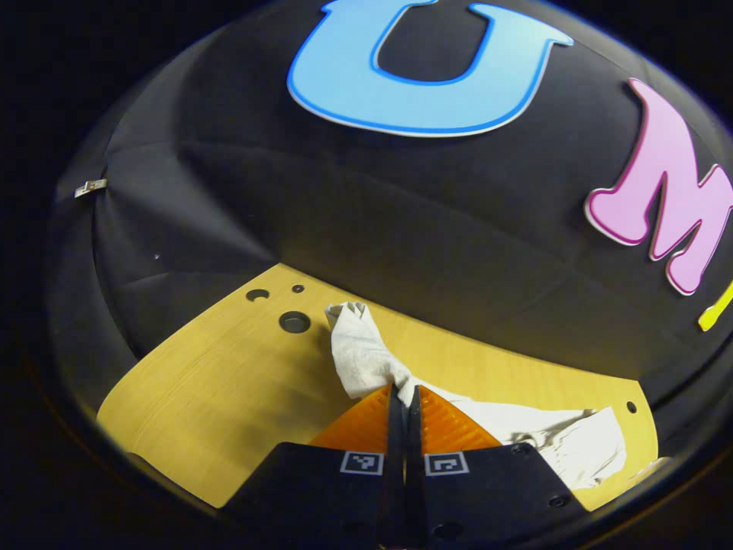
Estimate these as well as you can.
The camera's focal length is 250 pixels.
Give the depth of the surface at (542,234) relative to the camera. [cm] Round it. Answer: 22 centimetres.
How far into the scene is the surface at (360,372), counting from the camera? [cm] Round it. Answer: 15 centimetres.
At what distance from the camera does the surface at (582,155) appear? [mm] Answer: 144 millimetres.
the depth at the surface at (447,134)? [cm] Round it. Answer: 19 centimetres.
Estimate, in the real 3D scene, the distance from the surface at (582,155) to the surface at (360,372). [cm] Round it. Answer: 30 centimetres.
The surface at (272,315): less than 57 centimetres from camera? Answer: Yes.
